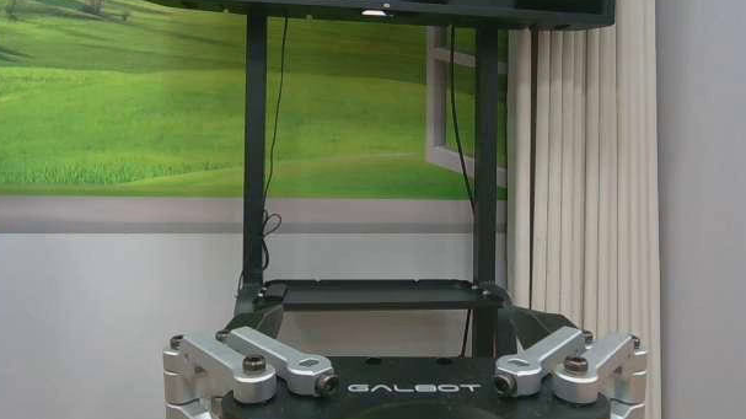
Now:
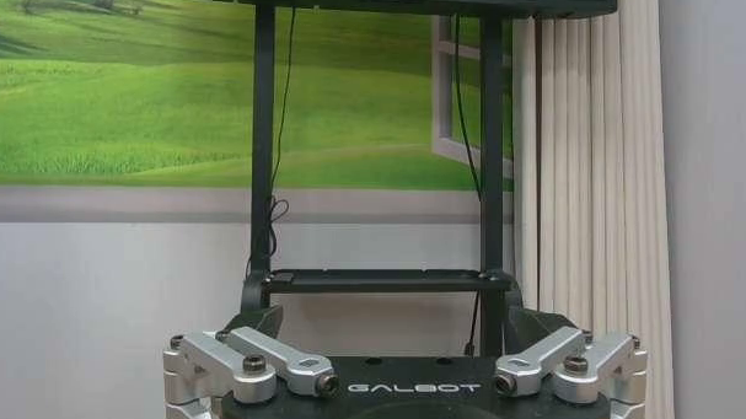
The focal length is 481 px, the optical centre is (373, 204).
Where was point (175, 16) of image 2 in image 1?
[164, 22]
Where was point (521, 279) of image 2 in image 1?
[514, 290]
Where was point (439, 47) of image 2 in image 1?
[434, 54]
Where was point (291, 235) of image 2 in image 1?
[284, 245]
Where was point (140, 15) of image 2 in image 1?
[129, 21]
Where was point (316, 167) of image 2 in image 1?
[309, 176]
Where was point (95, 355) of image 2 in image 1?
[88, 366]
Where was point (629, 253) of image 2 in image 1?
[621, 264]
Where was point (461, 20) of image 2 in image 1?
[456, 29]
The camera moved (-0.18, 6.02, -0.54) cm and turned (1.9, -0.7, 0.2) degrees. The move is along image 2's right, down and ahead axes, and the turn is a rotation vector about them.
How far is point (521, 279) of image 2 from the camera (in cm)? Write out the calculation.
Same point in image 1: (514, 290)
Lens distortion: small
Without the rotation = (514, 290) rotated by (-1.9, 0.7, -0.2) degrees = (522, 306)
Parallax in y = 306 - 279 = 27 px
Pixels from centre = 306 - 204 = 102 px
Depth = (focal length * move down - pixels from centre * move ahead) / parallax = (481 * 6.02 - 102 * (-0.54)) / 27 = (2895.62 - (-55.08)) / 27 = 2950.7 / 27 = 109.3 cm
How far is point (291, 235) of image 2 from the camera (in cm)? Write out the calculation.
Same point in image 1: (284, 245)
Lens distortion: small
Without the rotation = (284, 245) rotated by (-1.9, 0.7, -0.2) degrees = (290, 261)
Parallax in y = 261 - 235 = 26 px
Pixels from centre = 261 - 204 = 57 px
Depth = (focal length * move down - pixels from centre * move ahead) / parallax = (481 * 6.02 - 57 * (-0.54)) / 26 = (2895.62 - (-30.78)) / 26 = 2926.4 / 26 = 112.6 cm
